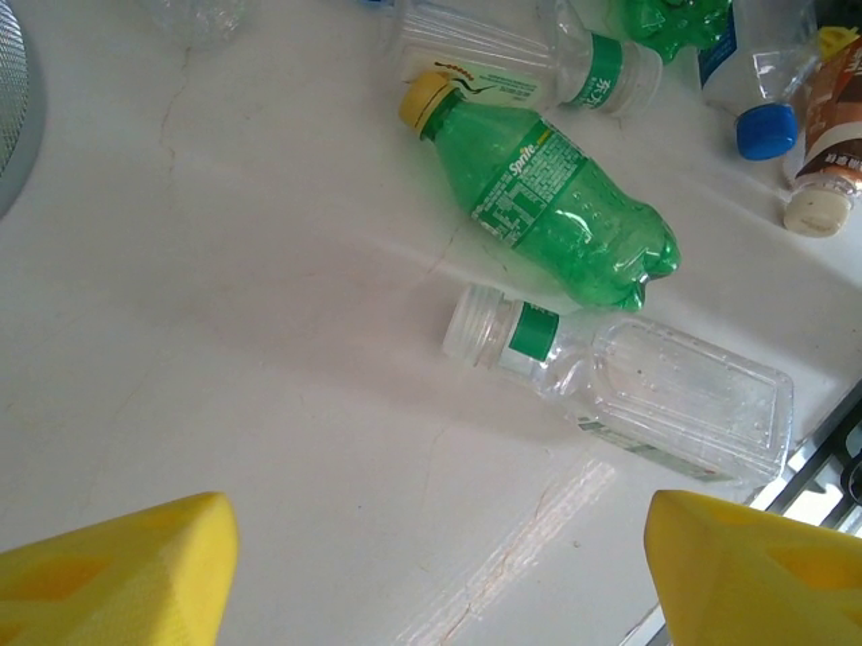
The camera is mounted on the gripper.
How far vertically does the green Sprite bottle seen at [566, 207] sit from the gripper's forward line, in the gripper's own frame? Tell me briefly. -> Target offset 0.012 metres up.
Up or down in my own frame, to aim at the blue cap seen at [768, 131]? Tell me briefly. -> Up.
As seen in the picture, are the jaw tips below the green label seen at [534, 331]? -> Yes.
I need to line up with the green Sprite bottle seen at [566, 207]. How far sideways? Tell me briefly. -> Just about 0.061 metres right.
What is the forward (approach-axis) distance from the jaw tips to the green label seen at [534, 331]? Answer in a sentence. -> It's 0.154 metres.
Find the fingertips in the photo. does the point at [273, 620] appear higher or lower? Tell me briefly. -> In the photo, the point at [273, 620] appears lower than the fingertips.
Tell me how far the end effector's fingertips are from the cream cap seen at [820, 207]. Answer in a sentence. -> That's about 0.354 metres.
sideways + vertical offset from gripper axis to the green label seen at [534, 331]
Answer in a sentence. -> Move the gripper 0.045 metres right and 0.040 metres down.
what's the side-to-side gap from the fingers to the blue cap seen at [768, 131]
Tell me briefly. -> 0.198 metres right.
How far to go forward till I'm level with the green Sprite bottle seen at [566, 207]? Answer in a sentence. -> It's 0.183 metres.
